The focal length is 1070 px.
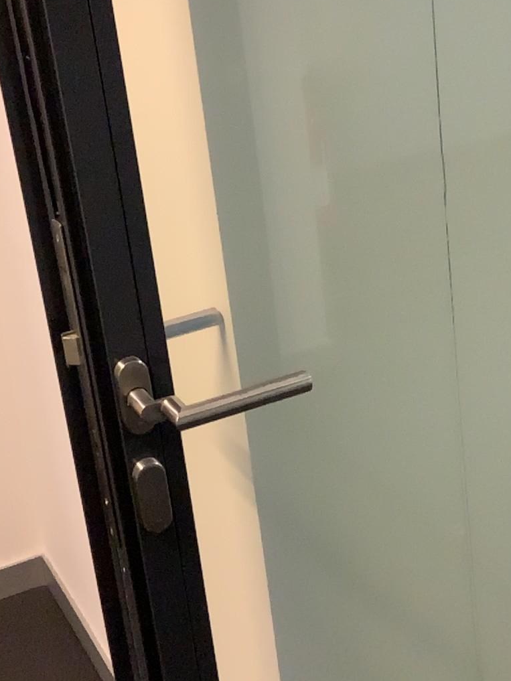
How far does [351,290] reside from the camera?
1.18 metres

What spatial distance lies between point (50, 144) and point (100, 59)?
0.27 feet

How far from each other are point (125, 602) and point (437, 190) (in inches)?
21.8

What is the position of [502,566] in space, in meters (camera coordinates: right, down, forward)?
(0.32, 0.29, 1.39)

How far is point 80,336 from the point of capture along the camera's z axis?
94 cm

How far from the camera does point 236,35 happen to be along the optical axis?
1.04m

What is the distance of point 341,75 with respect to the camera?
43.3 inches

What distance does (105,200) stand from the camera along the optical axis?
905 millimetres

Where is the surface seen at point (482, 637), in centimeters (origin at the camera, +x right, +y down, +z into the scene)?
(29, 38, 141)

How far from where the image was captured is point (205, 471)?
118cm

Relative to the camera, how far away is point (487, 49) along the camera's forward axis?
1.17m

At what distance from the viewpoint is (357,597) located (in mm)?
1287

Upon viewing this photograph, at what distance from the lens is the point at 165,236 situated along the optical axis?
1.18 metres

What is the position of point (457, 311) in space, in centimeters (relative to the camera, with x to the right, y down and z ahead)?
(24, -3, 125)
